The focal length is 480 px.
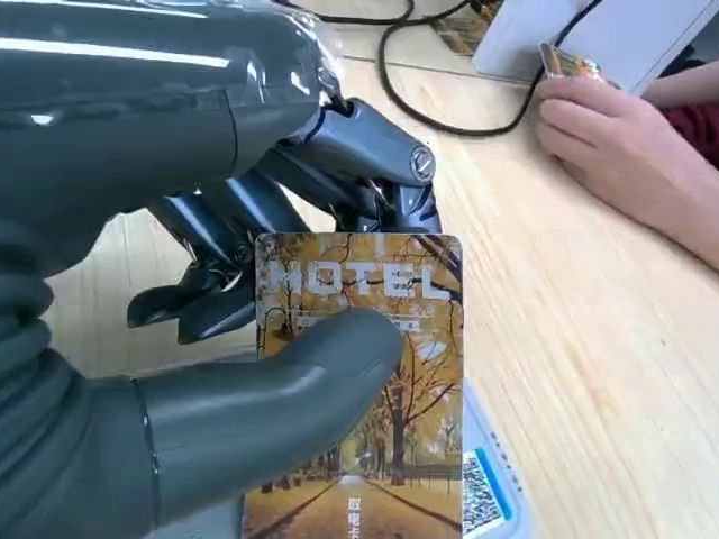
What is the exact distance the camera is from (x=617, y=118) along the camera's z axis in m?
0.329

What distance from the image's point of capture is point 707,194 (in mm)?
322

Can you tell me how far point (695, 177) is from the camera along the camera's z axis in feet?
1.057

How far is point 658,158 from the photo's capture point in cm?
32.2

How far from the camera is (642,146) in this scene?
0.323m
